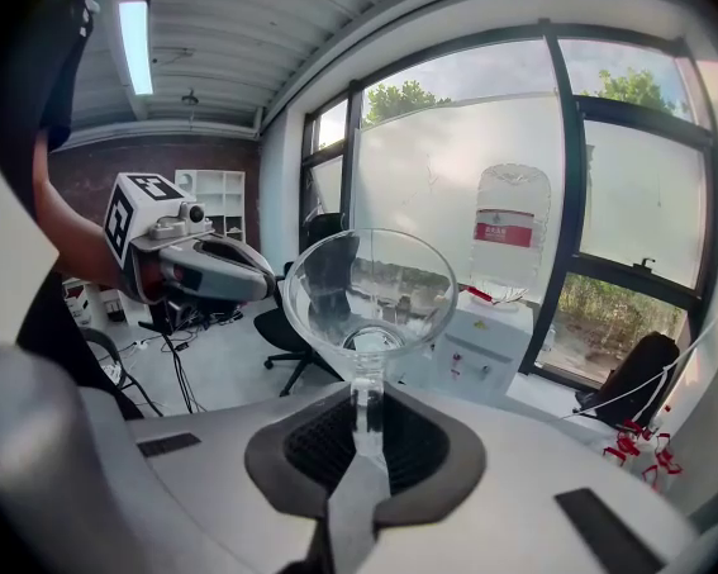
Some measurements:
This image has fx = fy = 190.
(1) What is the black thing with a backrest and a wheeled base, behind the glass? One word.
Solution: chair
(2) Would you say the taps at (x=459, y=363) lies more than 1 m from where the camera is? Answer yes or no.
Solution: No.
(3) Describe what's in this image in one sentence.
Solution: A gripper holds a clear, wide-rimmed glass by its stem in a room with big windows, a water dispenser and an office chair, while a person wearing a second gripper device with a marker cube stands at the left.
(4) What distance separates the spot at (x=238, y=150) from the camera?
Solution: The spot at (x=238, y=150) sits about 2.48 m away.
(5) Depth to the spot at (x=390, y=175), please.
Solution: The spot at (x=390, y=175) sits about 1.44 m away.
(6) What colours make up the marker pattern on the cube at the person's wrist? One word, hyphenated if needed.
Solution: black-and-white
